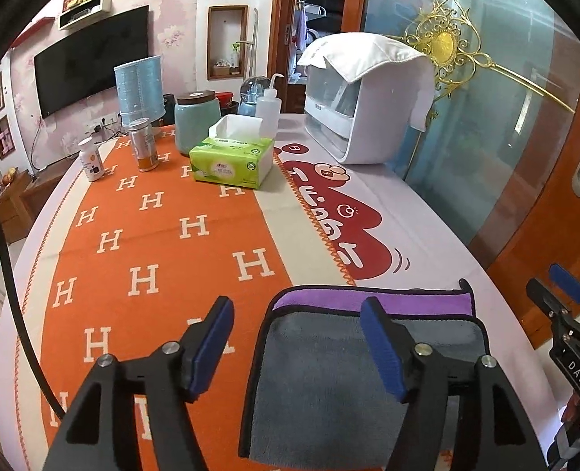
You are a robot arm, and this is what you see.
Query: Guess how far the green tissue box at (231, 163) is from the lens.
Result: 0.381 metres
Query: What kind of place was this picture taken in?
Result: A room inside a home
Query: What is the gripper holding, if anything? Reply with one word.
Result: Nothing
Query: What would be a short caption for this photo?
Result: Gripper above a folded cloth on a table
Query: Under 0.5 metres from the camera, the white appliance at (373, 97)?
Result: Yes
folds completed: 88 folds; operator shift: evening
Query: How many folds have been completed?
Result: 88 folds have been completed.
